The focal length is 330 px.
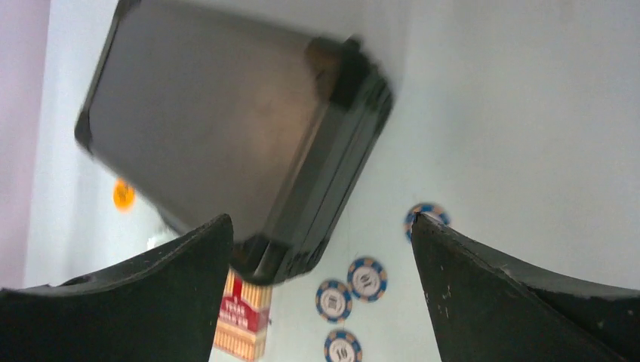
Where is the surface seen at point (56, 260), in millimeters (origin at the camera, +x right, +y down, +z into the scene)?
(-480, 141, 579)

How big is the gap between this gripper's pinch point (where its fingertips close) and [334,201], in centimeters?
14.7

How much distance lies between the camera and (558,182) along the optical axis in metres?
0.250

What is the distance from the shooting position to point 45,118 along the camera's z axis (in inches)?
24.97

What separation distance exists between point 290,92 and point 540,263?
23.7cm

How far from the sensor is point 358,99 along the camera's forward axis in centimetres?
24.7

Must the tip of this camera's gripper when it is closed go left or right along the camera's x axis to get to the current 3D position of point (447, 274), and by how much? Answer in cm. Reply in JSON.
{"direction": "right", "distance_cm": 4.1}

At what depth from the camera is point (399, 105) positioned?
1.022 feet

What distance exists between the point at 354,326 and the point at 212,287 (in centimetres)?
23.5

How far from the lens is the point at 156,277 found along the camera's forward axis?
80mm

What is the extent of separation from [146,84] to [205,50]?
0.285 ft

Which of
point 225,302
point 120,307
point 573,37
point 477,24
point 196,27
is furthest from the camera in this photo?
point 225,302

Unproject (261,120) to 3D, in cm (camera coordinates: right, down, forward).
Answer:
(-4.9, -5.0, 26.2)

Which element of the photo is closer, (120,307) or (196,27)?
(120,307)

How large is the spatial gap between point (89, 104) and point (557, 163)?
487mm

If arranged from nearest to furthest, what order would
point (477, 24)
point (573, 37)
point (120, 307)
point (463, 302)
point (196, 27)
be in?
point (120, 307)
point (463, 302)
point (573, 37)
point (477, 24)
point (196, 27)

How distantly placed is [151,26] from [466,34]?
317mm

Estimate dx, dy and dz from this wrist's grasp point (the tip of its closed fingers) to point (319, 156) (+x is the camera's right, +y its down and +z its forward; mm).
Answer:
(-2, -37, 95)

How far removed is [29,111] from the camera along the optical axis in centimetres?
67.5

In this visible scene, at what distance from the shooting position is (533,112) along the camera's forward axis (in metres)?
0.260

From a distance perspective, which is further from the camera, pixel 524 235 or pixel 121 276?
pixel 524 235

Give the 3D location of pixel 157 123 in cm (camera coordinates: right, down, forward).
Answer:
(-16.6, -5.9, 32.3)

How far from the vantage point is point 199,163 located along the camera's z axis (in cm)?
29.1

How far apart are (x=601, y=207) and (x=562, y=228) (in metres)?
0.030

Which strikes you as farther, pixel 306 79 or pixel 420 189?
pixel 420 189

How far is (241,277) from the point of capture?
262 mm

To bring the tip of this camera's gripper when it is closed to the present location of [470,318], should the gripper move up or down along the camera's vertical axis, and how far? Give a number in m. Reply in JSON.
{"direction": "down", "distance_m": 0.020}
